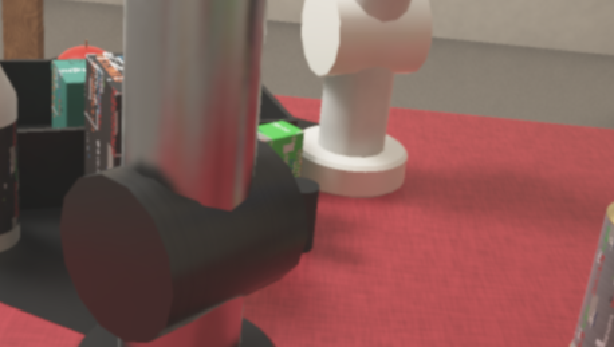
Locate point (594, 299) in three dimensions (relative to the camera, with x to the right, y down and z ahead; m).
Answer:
(0.194, 0.085, 0.631)

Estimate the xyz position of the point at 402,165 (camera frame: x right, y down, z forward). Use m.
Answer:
(0.097, -0.008, 0.953)

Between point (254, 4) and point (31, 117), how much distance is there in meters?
0.579

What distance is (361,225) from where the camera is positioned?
2.900 ft

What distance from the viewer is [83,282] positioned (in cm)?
56.3

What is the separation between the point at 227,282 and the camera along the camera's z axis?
0.542 meters

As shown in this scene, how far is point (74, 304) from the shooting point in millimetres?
713

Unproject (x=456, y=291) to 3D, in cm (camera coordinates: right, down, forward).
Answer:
(12.6, 9.9, 78.9)

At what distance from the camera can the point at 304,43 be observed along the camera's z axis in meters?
0.940

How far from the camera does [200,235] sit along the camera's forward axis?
20.44 inches

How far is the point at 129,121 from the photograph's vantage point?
0.523 m

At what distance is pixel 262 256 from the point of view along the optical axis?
55.6 cm

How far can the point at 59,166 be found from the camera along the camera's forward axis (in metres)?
0.839

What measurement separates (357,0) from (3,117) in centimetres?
33.5
